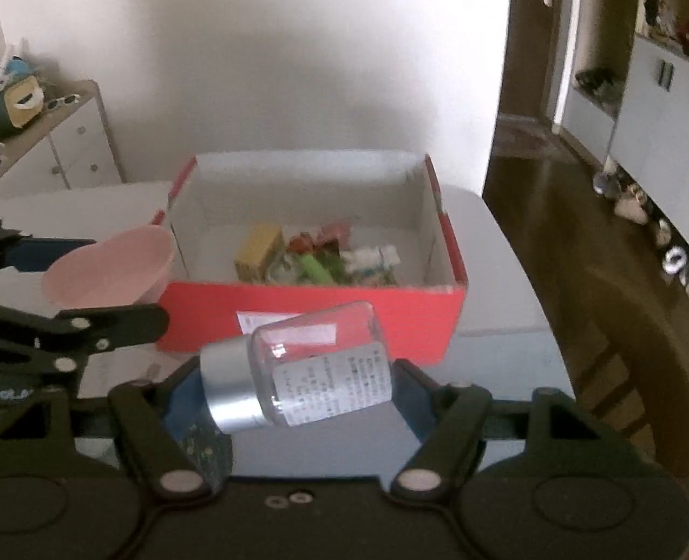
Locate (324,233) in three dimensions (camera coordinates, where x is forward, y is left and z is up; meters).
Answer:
(0.419, 0.021, 0.049)

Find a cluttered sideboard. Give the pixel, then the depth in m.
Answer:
(39,134), 0.760 m

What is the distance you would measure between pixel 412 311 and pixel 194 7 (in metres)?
1.053

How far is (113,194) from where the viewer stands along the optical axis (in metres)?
0.563

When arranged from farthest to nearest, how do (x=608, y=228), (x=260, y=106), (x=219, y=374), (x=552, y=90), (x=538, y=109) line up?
1. (x=538, y=109)
2. (x=552, y=90)
3. (x=608, y=228)
4. (x=260, y=106)
5. (x=219, y=374)

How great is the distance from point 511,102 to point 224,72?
2257 millimetres

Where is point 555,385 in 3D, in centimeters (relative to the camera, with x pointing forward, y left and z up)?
(33.4, -20.0, -9.9)

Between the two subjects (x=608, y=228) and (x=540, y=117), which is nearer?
(x=608, y=228)

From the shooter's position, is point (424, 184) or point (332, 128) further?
point (332, 128)

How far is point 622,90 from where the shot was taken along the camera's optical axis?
6.026ft

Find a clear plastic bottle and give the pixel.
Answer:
(310, 372)

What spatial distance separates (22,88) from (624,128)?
105.56 inches

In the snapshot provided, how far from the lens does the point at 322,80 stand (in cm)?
104.7

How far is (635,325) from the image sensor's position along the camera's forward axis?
370 millimetres

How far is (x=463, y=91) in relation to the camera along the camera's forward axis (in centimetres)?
107.5

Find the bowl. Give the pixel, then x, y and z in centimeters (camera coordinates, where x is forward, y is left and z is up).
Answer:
[111, 270], at (17.2, 11.2, 0.4)

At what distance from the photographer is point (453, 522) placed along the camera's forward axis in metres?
0.053

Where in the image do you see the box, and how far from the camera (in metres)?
[310,299], 0.285 metres

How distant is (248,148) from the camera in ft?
3.913

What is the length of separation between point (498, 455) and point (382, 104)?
104.6cm

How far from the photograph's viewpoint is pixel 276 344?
13.2 centimetres
